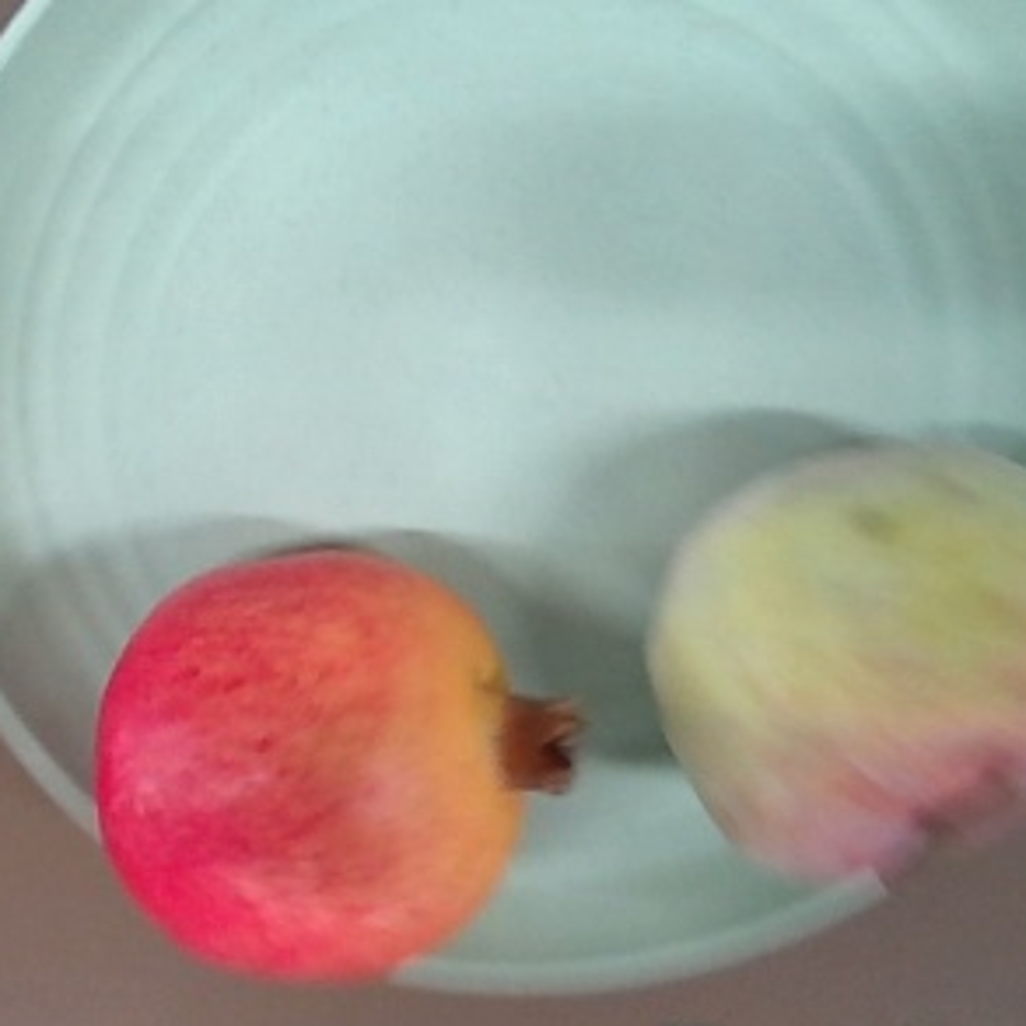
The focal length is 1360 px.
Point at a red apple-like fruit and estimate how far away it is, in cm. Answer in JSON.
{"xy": [302, 807], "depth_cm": 22.0}
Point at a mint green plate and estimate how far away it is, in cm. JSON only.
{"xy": [541, 141], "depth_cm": 23.5}
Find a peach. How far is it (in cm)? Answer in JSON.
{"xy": [908, 663], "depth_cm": 20.5}
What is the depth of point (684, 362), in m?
0.249
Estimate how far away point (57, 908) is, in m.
0.309
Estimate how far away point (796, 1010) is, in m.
0.308
